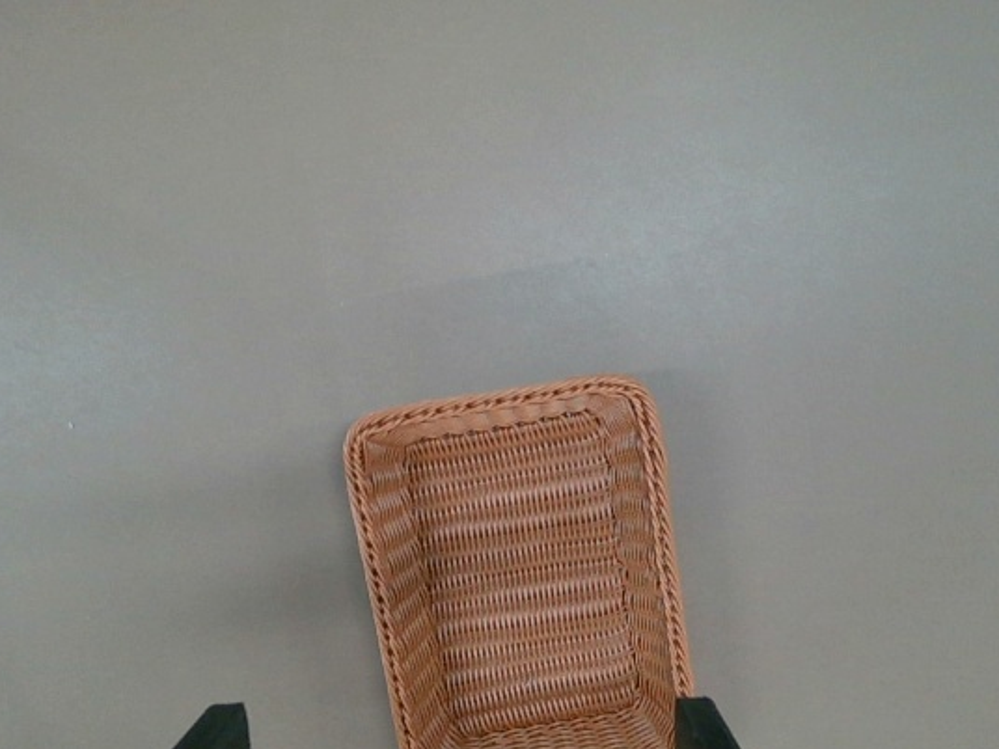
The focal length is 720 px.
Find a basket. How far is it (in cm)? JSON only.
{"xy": [513, 522], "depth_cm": 61.9}
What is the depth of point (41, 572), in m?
0.641
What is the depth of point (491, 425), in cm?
59.8
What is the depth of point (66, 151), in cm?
58.4
